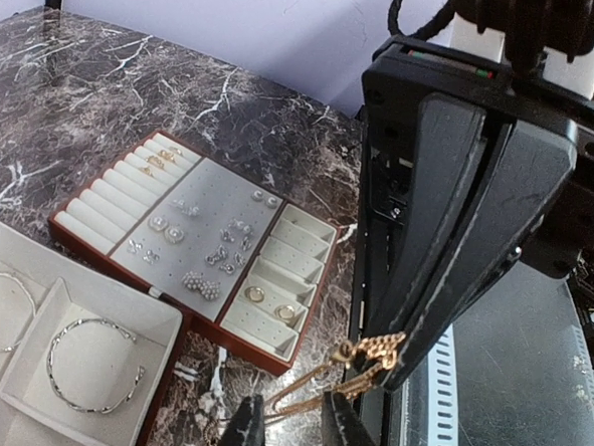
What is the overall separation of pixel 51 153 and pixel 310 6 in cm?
47.4

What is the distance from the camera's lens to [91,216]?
0.234 metres

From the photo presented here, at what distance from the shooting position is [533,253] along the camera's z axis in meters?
0.110

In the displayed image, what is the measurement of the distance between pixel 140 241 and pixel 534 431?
1.480 feet

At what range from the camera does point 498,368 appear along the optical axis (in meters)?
0.323

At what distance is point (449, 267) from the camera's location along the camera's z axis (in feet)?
0.254

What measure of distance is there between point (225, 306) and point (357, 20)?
52.5 centimetres

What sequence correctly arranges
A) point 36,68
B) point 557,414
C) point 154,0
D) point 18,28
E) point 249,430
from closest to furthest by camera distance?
point 249,430
point 557,414
point 36,68
point 18,28
point 154,0

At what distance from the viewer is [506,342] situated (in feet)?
1.170

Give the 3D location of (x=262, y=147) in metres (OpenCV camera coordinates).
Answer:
(-0.041, -0.092, 0.412)

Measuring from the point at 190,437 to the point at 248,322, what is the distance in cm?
9.1

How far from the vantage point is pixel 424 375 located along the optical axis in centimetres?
28.3

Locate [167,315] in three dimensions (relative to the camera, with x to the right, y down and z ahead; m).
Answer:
(-0.073, 0.052, 0.180)

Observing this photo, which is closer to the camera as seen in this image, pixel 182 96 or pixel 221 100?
pixel 182 96

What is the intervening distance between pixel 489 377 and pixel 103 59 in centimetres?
64.8

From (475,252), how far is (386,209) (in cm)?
34.4

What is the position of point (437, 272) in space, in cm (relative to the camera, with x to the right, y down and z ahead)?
(3.4, 1.2, 7.9)

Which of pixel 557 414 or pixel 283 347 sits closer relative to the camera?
pixel 283 347

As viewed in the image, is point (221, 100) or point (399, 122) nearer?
point (399, 122)

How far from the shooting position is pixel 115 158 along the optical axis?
0.307 meters

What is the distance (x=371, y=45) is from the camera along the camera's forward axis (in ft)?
1.803

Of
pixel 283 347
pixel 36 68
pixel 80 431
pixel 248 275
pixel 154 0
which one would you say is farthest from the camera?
pixel 154 0

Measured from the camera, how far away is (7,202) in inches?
8.83
